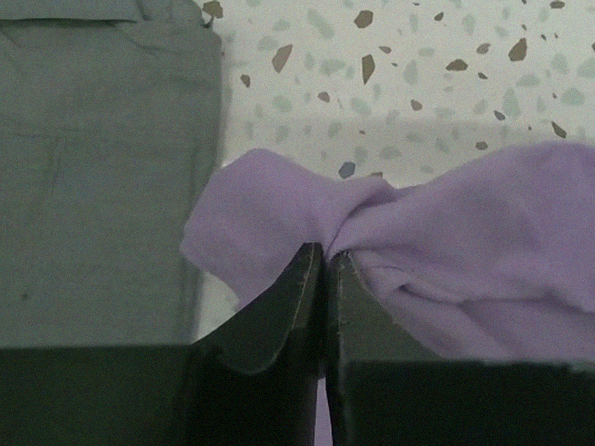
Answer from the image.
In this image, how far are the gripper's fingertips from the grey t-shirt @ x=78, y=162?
29.7 cm

